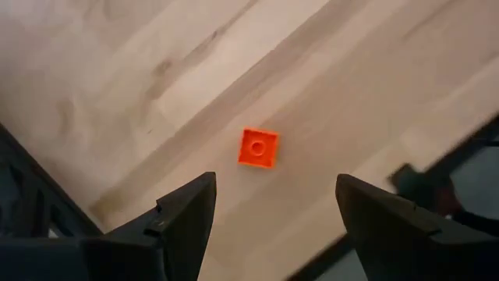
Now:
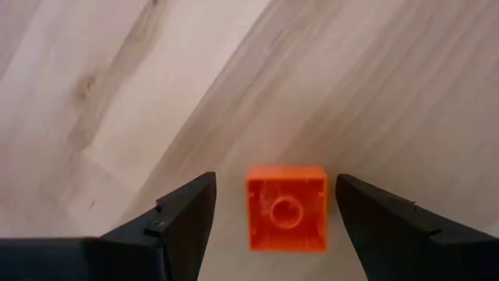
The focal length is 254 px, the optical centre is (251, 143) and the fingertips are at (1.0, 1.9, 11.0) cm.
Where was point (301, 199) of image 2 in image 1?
[266, 142]
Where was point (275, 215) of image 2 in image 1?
[252, 148]
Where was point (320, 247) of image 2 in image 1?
[269, 165]
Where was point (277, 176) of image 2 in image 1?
[257, 130]
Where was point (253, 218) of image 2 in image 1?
[242, 147]
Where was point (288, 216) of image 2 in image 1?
[258, 149]
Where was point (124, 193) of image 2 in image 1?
[170, 129]
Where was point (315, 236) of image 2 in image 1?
[268, 161]
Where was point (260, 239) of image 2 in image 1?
[243, 157]
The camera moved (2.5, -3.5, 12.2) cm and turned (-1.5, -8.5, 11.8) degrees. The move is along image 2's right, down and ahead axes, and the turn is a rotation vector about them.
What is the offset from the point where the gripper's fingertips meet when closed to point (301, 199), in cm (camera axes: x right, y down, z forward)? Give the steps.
Same point in image 1: (266, 142)
Lens distortion: small
With the camera's turn undone = (266, 142) rotated by (1.5, 8.5, -11.8) degrees = (303, 128)
Shift in y = 128 − 199 = -71 px
Pixels from centre = 128 − 143 = -15 px
Depth = (focal length × move down − pixels from centre × move ahead) / shift = (254 × (-3.5) − (-15) × 12.2) / (-71) = (-889 − (-183)) / (-71) = -706 / (-71) = 9.9 cm
Right of the camera = (x − centre x) × depth / focal length = (301 − 251) × 9.9 / 254 = 1.9 cm
Down from the camera = (y − centre y) × depth / focal length = (199 − 143) × 9.9 / 254 = 2.2 cm
Offset = (right, down, depth) − fingertips = (1.9, 2.2, 9.9) − (1.0, 1.9, 11.0) = (0.9, 0.3, -1.1) cm
Would the fingertips close on that exact spot? yes
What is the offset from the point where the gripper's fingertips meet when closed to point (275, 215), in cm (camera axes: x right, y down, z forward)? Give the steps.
Same point in image 1: (252, 148)
Lens distortion: small
With the camera's turn undone = (252, 148) rotated by (1.5, 8.5, -11.8) degrees = (290, 137)
Shift in y = 137 − 215 = -78 px
Pixels from centre = 137 − 143 = -6 px
Depth = (focal length × move down − pixels from centre × move ahead) / shift = (254 × (-3.5) − (-6) × 12.2) / (-78) = (-889 − (-73.2)) / (-78) = -815.8 / (-78) = 10.5 cm
Right of the camera = (x − centre x) × depth / focal length = (275 − 251) × 10.5 / 254 = 1.0 cm
Down from the camera = (y − centre y) × depth / focal length = (215 − 143) × 10.5 / 254 = 3.0 cm
Offset = (right, down, depth) − fingertips = (1.0, 3.0, 10.5) − (1.0, 1.9, 11.0) = (0.0, 1.1, -0.5) cm
Would the fingertips close on that exact spot? yes
